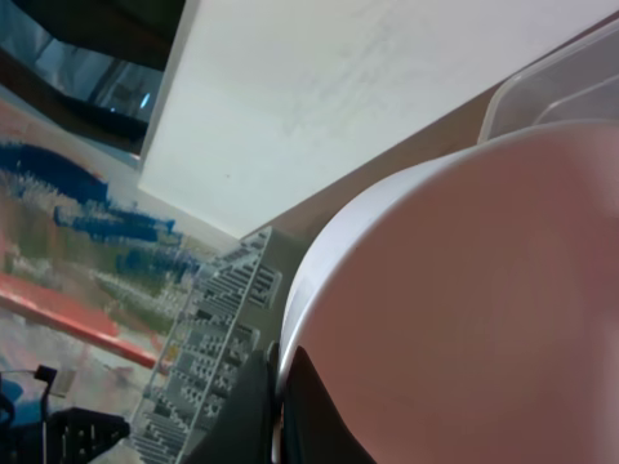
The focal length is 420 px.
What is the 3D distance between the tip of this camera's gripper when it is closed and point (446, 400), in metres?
0.07

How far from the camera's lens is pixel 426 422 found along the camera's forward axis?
0.14 meters

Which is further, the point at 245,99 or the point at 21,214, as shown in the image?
the point at 21,214

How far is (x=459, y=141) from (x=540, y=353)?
423mm

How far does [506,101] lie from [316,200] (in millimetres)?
591

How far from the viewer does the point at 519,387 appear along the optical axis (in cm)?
14.2

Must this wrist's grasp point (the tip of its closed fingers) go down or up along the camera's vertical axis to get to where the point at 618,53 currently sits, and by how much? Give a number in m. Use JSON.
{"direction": "up", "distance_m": 0.133}

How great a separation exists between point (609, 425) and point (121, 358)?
1161 mm

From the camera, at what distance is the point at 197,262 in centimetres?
123.9

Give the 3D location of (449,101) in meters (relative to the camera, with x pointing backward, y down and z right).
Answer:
(-0.562, -0.171, 0.180)

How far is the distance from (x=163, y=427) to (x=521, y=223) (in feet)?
3.05

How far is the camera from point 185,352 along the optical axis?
1006 millimetres

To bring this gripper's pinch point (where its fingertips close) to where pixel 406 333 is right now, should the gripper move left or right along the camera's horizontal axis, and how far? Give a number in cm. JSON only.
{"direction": "right", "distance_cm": 3.9}

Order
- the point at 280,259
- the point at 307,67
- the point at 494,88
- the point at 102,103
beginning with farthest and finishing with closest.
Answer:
the point at 102,103 → the point at 280,259 → the point at 307,67 → the point at 494,88

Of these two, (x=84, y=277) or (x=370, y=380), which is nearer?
(x=370, y=380)

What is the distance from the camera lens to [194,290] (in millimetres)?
1045

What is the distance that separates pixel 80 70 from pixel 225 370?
0.80m

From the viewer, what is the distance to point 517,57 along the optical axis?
479mm

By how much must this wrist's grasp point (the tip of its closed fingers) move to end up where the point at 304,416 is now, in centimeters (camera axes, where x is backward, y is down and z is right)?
(2.7, -0.5, 0.9)

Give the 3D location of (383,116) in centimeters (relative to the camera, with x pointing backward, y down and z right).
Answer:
(-62.6, -17.0, 10.7)

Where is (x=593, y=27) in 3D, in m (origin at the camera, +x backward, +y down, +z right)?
(-0.426, -0.197, 0.271)

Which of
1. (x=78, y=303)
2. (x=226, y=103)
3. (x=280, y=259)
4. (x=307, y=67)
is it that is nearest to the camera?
(x=307, y=67)

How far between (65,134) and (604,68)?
1236 mm

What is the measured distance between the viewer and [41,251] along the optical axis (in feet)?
3.44

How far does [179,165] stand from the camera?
3.262 ft

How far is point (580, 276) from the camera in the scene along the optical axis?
134 millimetres

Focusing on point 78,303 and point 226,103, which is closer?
point 226,103
